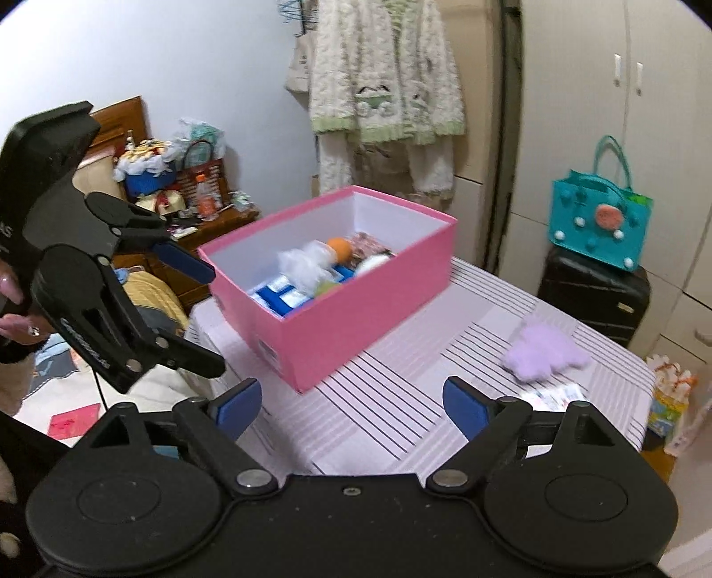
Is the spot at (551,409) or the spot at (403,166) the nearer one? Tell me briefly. The spot at (551,409).
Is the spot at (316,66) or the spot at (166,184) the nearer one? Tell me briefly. The spot at (316,66).
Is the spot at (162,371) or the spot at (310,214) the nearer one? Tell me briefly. The spot at (310,214).
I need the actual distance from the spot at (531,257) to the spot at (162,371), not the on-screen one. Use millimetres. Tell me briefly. About 1219 millimetres apart.
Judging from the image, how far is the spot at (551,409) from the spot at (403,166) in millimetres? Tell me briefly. About 1357 millimetres.
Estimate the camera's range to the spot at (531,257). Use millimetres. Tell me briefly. Its depth is about 1073 millimetres.
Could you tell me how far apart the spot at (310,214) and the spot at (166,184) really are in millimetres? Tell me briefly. roughly 898 millimetres
